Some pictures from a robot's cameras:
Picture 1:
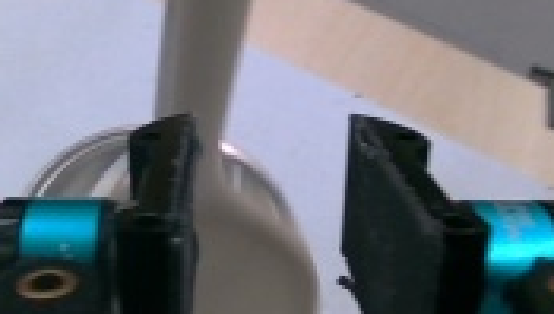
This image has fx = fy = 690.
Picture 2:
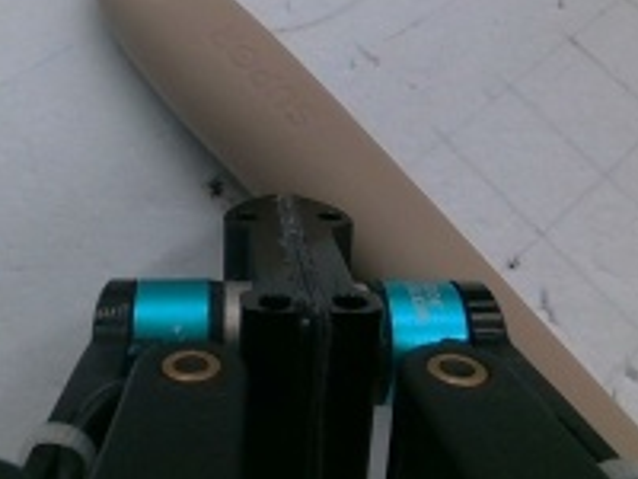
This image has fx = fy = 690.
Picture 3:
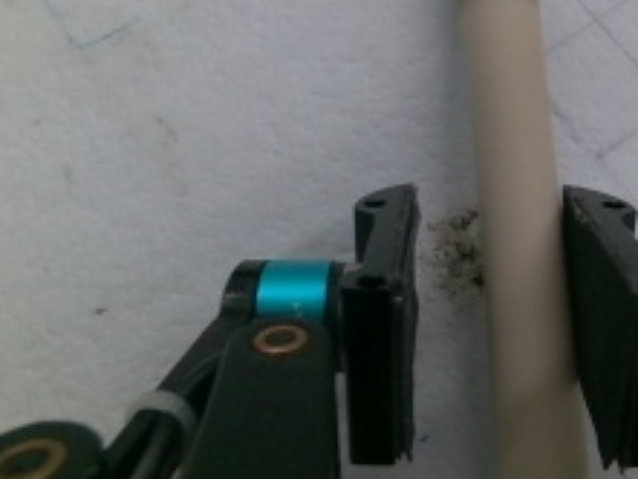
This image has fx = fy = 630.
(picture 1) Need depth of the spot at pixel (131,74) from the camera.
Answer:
41.5 centimetres
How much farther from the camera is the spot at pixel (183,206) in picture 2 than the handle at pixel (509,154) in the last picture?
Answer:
2.2 centimetres
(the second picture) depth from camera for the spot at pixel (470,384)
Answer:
7.1 centimetres
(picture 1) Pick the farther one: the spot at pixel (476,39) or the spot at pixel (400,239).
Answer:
the spot at pixel (476,39)
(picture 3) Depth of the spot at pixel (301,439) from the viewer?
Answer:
5.7 centimetres
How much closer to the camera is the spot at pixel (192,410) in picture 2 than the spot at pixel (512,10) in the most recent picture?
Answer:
4.2 centimetres
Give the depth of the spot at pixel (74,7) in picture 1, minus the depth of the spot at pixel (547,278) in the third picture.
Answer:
35.0 centimetres
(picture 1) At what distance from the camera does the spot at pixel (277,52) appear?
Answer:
46.8 centimetres
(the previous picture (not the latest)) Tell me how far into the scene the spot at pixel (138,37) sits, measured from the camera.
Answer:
10.5 centimetres
